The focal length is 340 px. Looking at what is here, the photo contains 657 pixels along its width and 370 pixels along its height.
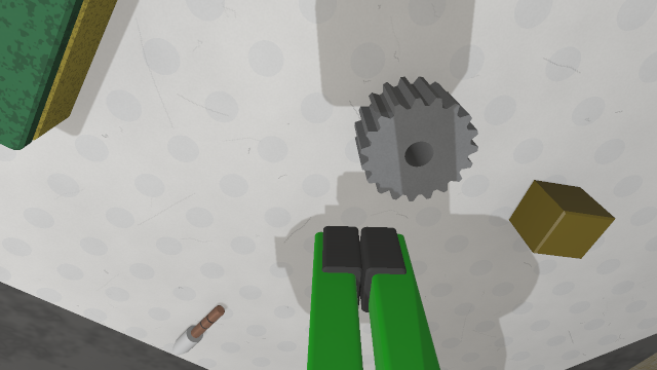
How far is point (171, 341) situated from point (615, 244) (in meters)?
0.27

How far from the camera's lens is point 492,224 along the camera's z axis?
176 mm

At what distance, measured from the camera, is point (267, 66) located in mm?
127

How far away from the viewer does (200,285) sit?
19.4cm

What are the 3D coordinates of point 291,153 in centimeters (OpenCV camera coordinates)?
(-1.6, -1.4, 14.8)

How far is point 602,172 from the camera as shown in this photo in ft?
0.53

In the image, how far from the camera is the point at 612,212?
0.17 metres

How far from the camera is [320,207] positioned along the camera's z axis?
0.542 feet

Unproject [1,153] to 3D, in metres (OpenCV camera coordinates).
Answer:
(-0.136, -0.013, 0.143)

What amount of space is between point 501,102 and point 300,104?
8.1cm

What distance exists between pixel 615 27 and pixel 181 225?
197mm

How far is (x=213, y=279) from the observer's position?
7.52 inches

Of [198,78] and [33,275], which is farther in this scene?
[33,275]

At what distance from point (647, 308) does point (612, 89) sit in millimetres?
173

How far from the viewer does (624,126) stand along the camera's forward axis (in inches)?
5.79

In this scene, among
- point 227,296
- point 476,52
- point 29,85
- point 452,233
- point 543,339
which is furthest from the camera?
point 543,339

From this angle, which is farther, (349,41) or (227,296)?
(227,296)
